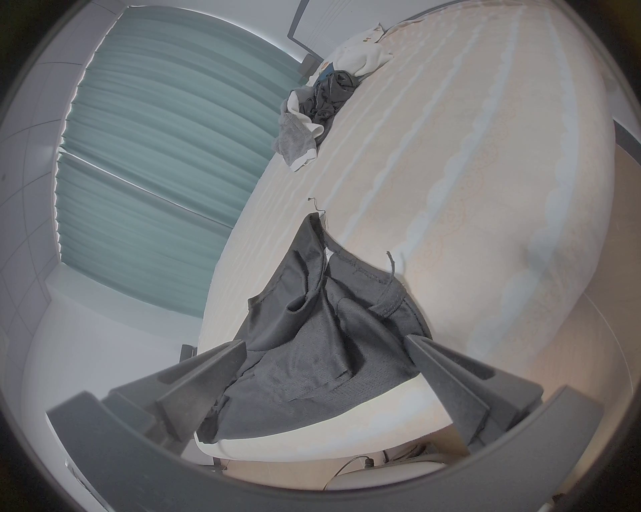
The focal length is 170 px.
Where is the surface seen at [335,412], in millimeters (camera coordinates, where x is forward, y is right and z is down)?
(108, 12, 124)

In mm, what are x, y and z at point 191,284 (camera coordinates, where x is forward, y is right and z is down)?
(1890, -1653, 363)

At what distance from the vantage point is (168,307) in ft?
6.282

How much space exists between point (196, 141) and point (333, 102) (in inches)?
57.73

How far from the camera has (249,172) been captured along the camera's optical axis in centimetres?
146.2

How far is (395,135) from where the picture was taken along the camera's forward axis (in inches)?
6.77

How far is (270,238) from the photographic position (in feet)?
1.274

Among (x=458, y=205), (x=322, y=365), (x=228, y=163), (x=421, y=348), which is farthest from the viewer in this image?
(x=228, y=163)

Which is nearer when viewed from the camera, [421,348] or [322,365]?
[421,348]

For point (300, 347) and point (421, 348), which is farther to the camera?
point (300, 347)

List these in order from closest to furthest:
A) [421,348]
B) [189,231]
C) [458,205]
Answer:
[421,348] → [458,205] → [189,231]

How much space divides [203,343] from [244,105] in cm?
178.2

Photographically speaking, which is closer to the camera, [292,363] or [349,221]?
[292,363]

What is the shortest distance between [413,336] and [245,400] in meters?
0.245

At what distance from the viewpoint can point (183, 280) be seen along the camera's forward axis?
1.816m

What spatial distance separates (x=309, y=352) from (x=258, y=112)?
1.764 metres

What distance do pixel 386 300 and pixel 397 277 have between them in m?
0.019

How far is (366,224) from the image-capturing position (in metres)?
0.163

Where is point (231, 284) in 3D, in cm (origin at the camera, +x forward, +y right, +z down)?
(56.5, -31.1, 10.0)

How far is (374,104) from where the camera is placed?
0.241 metres

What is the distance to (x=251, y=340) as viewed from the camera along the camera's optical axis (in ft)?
0.796

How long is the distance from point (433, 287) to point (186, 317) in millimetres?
2965

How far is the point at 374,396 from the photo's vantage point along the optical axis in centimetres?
9.3
